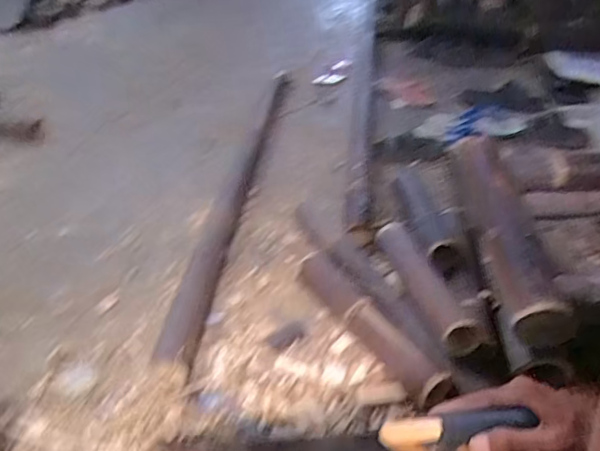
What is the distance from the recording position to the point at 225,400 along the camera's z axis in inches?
25.90

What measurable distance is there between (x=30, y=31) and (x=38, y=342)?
45.98 inches

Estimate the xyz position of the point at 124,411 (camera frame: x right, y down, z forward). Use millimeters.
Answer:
(-246, 260, 642)

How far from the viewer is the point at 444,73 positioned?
1.509 metres

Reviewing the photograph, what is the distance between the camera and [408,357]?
69.1 cm

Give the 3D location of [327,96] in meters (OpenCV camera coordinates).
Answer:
(0.090, -0.427, 1.523)

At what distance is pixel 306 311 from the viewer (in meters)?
0.814

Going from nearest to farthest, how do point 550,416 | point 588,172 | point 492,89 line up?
point 550,416 < point 588,172 < point 492,89

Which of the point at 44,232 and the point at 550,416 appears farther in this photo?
the point at 44,232

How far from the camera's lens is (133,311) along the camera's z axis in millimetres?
803

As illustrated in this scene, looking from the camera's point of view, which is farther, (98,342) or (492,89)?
(492,89)

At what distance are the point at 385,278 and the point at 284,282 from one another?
7.42 inches

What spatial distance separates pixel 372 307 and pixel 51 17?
4.405ft

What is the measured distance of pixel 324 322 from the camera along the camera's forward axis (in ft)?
2.602

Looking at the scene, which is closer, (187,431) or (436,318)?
(187,431)

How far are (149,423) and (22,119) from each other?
88.4 centimetres

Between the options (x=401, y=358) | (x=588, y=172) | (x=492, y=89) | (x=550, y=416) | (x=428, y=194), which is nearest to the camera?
(x=550, y=416)

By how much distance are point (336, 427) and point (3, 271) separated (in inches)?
25.99

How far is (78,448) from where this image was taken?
610 mm

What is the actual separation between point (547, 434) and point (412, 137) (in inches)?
35.98

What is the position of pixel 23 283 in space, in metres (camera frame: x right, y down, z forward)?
(-0.492, 0.103, 0.818)

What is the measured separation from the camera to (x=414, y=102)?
1447mm

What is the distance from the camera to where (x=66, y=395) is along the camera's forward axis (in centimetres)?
65.9
